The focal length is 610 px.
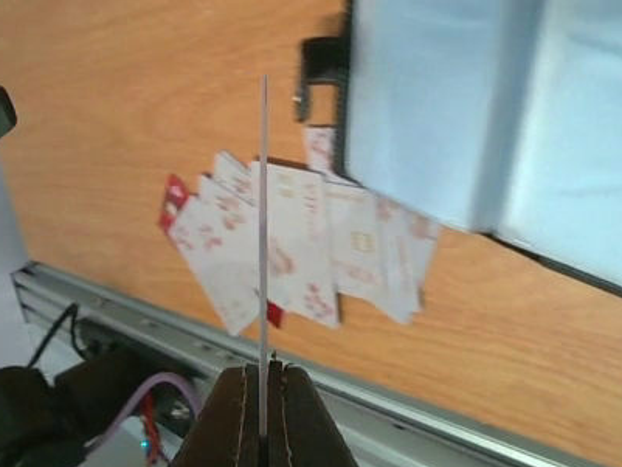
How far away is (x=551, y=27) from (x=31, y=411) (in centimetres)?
43.4

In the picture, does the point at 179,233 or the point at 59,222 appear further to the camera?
the point at 59,222

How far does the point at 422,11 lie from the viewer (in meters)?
0.21

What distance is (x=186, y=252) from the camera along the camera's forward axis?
1.352 feet

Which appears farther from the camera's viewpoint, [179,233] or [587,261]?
[179,233]

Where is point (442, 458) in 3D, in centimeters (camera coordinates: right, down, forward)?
(6.3, 10.8, 30.9)

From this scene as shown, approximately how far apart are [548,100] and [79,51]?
350mm

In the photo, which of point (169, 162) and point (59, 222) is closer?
point (169, 162)

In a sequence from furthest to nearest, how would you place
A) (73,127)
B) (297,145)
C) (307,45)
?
(73,127), (297,145), (307,45)

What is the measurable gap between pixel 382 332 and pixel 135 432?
0.38m

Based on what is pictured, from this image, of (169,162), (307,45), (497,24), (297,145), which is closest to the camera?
(497,24)

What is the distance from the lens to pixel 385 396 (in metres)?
0.33

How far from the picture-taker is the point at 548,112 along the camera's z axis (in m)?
0.20

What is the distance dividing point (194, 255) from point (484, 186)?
23.5 centimetres

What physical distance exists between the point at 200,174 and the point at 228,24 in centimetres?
10.2

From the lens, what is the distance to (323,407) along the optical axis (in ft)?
0.26

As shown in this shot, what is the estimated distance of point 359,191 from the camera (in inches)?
10.98

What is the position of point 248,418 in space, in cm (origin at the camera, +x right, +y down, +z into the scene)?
(-0.8, 2.3, 7.7)

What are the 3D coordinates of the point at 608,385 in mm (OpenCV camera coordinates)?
(106, 54, 231)

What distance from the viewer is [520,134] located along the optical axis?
8.11 inches

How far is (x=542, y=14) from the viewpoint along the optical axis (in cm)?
18.6

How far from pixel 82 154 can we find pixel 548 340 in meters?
0.38

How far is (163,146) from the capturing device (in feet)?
1.28
